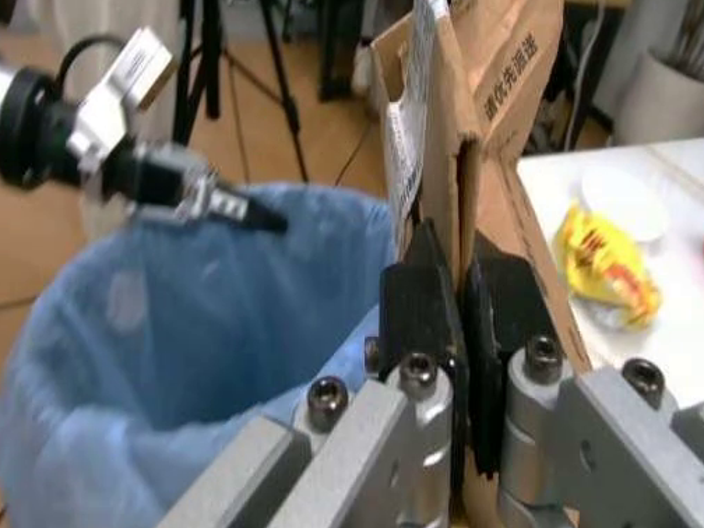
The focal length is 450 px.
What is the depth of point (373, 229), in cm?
35.4
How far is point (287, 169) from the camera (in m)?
1.839
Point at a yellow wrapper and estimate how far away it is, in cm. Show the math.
Pixel: (604, 268)
Opposite edges: (584, 299), (629, 236)
Size in pixels = √((629 − 584)² + (299 − 236)²) = 77 px
Real size ≈ 6.3 cm
Distance = focal length × real size / size in pixels = 450 × 6.3 / 77 = 36.8 cm
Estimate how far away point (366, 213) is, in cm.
35.7
